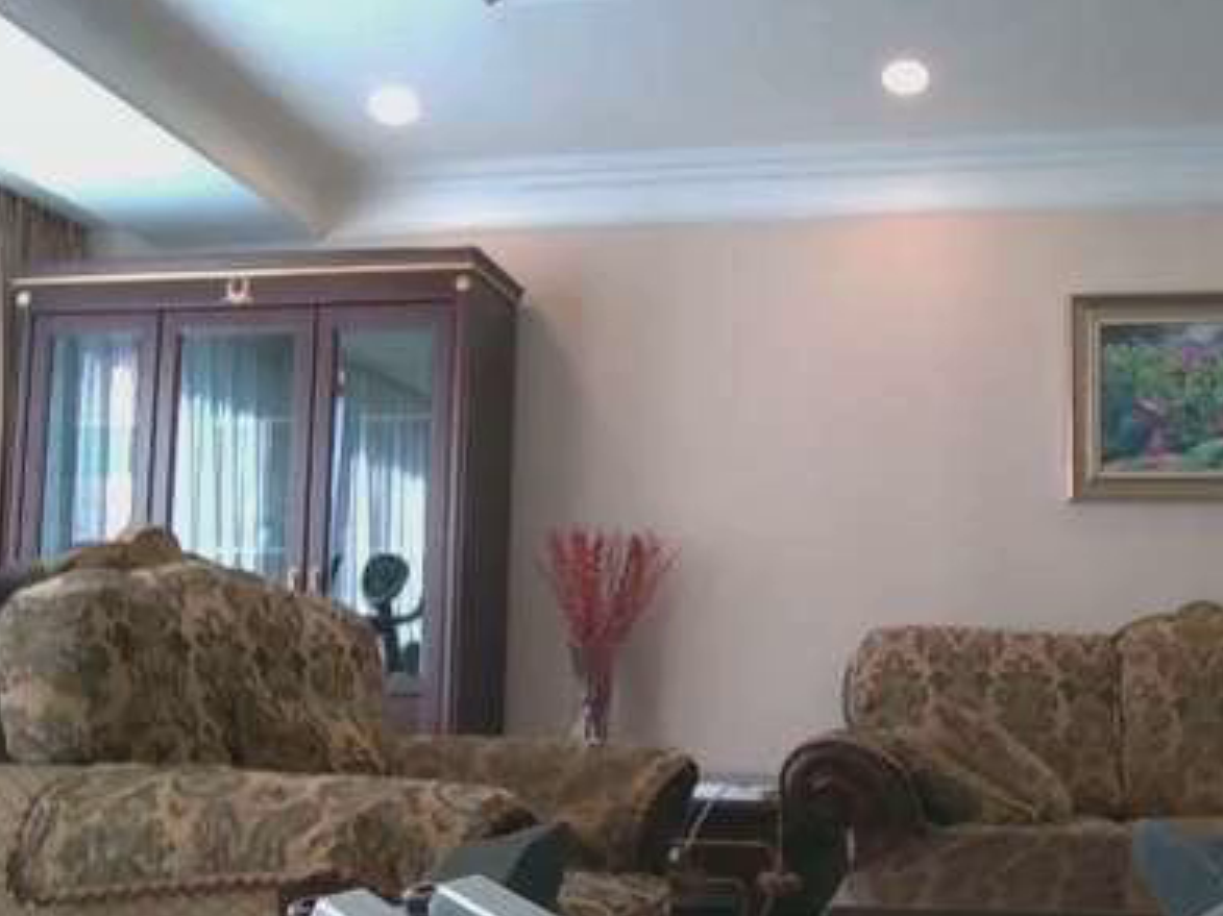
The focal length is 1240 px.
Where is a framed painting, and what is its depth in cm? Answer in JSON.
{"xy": [1202, 395], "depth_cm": 369.6}
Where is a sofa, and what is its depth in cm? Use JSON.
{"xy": [1221, 720], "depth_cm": 331.1}
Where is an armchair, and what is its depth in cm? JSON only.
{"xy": [157, 861], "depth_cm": 146.6}
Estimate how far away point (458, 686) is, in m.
3.573
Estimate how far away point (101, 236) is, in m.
4.228
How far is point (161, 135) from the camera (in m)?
3.369
